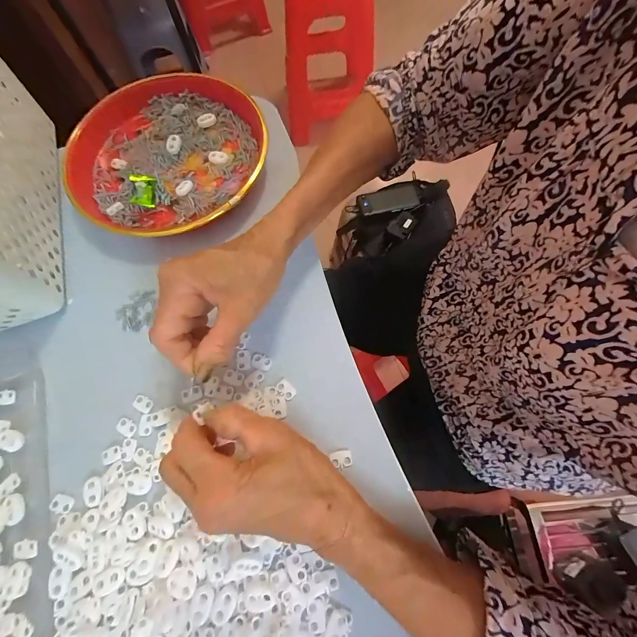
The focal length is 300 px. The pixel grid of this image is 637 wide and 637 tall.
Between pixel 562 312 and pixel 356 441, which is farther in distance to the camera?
pixel 356 441

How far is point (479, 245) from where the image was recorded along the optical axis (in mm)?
277

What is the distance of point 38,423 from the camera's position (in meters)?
0.271

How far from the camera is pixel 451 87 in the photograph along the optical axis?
25.3 centimetres

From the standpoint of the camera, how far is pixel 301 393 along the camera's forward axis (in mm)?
268

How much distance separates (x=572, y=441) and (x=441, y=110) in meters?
0.308

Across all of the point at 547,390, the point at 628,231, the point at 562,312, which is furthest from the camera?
the point at 547,390

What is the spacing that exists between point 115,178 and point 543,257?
1.455 feet

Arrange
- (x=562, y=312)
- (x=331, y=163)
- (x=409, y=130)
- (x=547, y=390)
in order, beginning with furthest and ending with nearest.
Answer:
(x=409, y=130) → (x=331, y=163) → (x=547, y=390) → (x=562, y=312)

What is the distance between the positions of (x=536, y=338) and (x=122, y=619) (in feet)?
1.188

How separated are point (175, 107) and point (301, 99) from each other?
41.03 inches

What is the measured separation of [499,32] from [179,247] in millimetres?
316

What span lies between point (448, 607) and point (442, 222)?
2.295ft

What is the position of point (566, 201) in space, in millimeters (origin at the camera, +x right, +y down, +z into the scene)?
(161, -76, 195)

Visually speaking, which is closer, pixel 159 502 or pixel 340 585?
pixel 340 585

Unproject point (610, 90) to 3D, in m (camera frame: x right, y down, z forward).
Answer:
(0.160, -0.125, 0.165)

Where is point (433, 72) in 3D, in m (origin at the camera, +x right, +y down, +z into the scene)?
(0.097, -0.209, 0.255)

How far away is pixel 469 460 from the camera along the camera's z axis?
1.242 ft

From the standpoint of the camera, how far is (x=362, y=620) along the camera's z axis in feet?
0.690

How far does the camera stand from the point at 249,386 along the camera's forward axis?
271mm

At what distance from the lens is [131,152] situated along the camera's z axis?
360mm

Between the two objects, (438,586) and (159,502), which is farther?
(159,502)

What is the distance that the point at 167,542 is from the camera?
0.228 meters
